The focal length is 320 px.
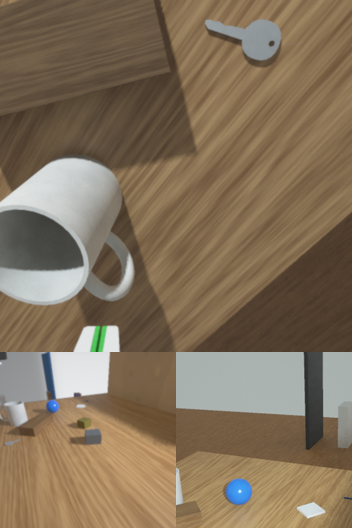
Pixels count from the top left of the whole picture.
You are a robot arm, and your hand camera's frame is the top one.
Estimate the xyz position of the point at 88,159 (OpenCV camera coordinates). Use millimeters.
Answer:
(-71, -13, 260)

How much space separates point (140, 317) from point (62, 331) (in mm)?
90

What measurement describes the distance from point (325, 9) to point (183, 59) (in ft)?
0.318

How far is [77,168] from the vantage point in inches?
9.46

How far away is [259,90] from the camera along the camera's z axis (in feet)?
0.775

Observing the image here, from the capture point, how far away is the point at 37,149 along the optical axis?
26.6cm

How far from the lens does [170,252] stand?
0.971 feet

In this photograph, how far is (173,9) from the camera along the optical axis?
0.220 m

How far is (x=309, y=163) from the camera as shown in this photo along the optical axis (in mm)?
255

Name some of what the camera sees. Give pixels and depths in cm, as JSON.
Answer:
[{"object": "block", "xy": [44, 54], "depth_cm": 20.3}, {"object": "mug", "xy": [42, 245], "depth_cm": 25.6}, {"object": "key", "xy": [252, 36], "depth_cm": 22.0}]

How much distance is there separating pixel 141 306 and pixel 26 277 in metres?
0.136

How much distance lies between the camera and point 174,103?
0.800ft

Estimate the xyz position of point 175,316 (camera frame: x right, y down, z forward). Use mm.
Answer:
(0, 141, 325)

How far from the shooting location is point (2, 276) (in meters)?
0.212

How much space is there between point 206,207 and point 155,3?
159 mm
